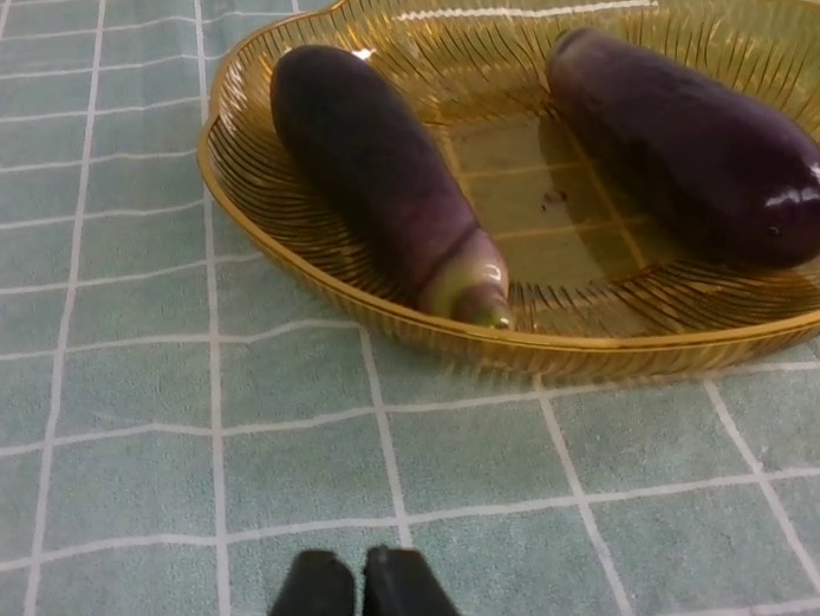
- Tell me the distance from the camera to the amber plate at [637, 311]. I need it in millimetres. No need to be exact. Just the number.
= 335
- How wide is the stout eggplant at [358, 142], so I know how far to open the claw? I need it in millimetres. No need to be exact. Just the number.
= 37
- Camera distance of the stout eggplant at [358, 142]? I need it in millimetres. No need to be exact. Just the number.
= 353
